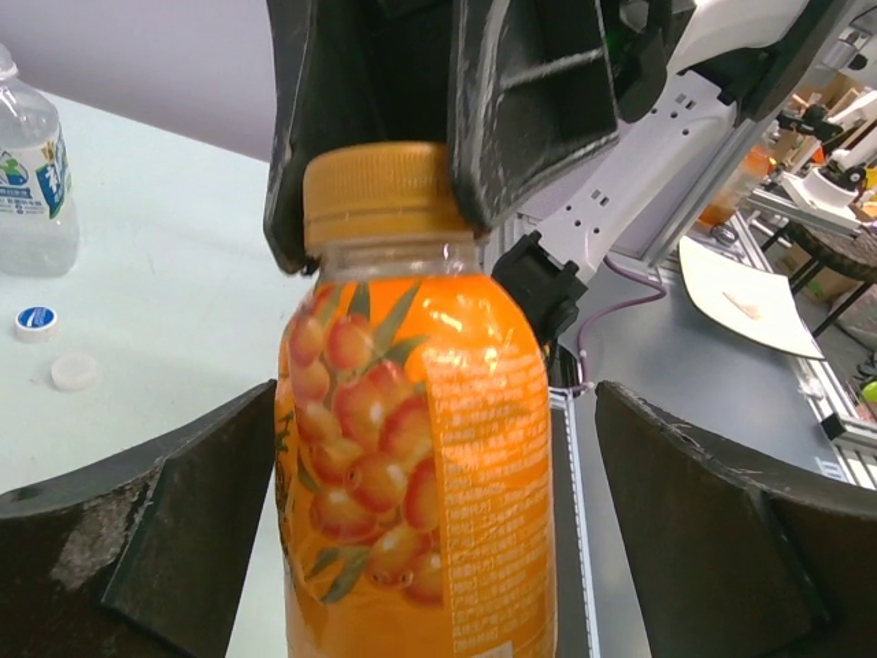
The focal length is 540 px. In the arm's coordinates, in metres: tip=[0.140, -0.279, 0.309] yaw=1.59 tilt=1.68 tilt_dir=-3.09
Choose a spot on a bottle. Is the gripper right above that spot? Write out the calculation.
Bottle: pixel (411, 453)
Going straight down, the gripper lands at: (436, 396)
Offset right in the picture ≈ -0.014 m
Offset up in the picture ≈ -0.042 m
Picture right, in the arm's axes = (cos(yaw), sin(yaw)) = (cos(1.59), sin(1.59)) = (-0.019, 1.000)
Picture up, in the arm's axes = (-sin(yaw), cos(yaw)) = (-1.000, -0.019)
Move = offset right × picture right + offset up × picture up = -0.014 × (-0.019, 1.000) + (-0.042) × (-1.000, -0.019) = (0.042, -0.013) m
Goal = tip + move = (0.140, -0.279) + (0.042, -0.013) = (0.182, -0.292) m
Length of the move = √(0.042² + (-0.013)²) = 0.044 m
Lined up (within 0.02 m)? 0.044 ≥ 0.02, so no
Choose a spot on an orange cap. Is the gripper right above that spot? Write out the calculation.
Orange cap: pixel (376, 192)
Going straight down, the gripper lands at: (436, 396)
Offset right in the picture ≈ -0.029 m
Offset up in the picture ≈ -0.002 m
Picture right, in the arm's axes = (cos(yaw), sin(yaw)) = (cos(1.59), sin(1.59)) = (-0.019, 1.000)
Picture up, in the arm's axes = (-sin(yaw), cos(yaw)) = (-1.000, -0.019)
Move = offset right × picture right + offset up × picture up = -0.029 × (-0.019, 1.000) + (-0.002) × (-1.000, -0.019) = (0.003, -0.029) m
Goal = tip + move = (0.140, -0.279) + (0.003, -0.029) = (0.143, -0.308) m
Length of the move = √(0.003² + (-0.029)²) = 0.029 m
Lined up (within 0.02 m)? 0.029 ≥ 0.02, so no
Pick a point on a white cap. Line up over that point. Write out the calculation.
White cap: pixel (73, 369)
Going straight down, the gripper lands at: (436, 396)
Offset right in the picture ≈ -0.233 m
Offset up in the picture ≈ 0.199 m
Picture right, in the arm's axes = (cos(yaw), sin(yaw)) = (cos(1.59), sin(1.59)) = (-0.019, 1.000)
Picture up, in the arm's axes = (-sin(yaw), cos(yaw)) = (-1.000, -0.019)
Move = offset right × picture right + offset up × picture up = -0.233 × (-0.019, 1.000) + 0.199 × (-1.000, -0.019) = (-0.195, -0.237) m
Goal = tip + move = (0.140, -0.279) + (-0.195, -0.237) = (-0.055, -0.516) m
Length of the move = √((-0.195)² + (-0.237)²) = 0.307 m
Lined up before the move (within 0.02 m)? 0.307 ≥ 0.02, so no
